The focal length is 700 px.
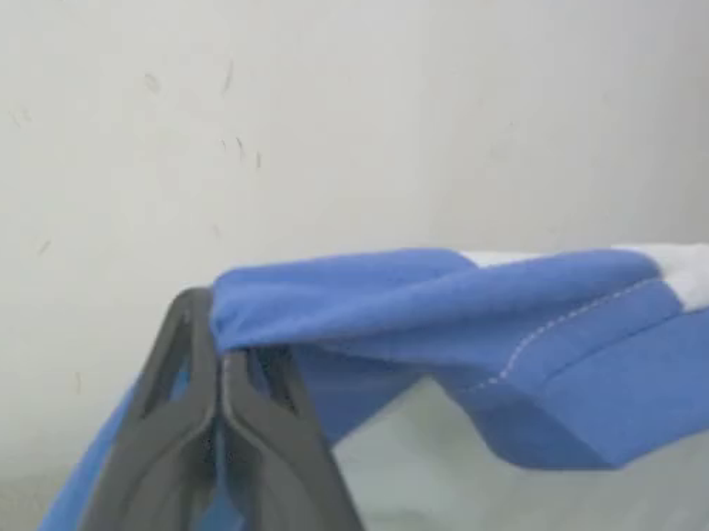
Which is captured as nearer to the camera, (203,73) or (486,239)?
(203,73)

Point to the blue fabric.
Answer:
(418, 308)

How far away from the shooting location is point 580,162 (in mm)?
744

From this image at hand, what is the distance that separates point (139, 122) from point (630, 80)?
493 mm

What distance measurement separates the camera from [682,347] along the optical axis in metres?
0.14

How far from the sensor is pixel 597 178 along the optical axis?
2.509 ft

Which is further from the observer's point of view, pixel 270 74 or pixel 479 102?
pixel 479 102

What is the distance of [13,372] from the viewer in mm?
548

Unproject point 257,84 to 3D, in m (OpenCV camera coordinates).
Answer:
(-0.077, -0.144, 0.544)

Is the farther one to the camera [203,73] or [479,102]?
[479,102]

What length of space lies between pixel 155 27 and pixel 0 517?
34.2cm

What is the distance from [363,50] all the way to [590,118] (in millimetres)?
272

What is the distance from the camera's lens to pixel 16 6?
436 mm

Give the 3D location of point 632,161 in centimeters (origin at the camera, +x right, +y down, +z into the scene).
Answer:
(28.9, -11.1, 77.9)

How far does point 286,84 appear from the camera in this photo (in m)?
0.56

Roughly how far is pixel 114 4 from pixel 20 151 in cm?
12.7

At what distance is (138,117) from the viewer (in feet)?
1.67

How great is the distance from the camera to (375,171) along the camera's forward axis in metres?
0.63
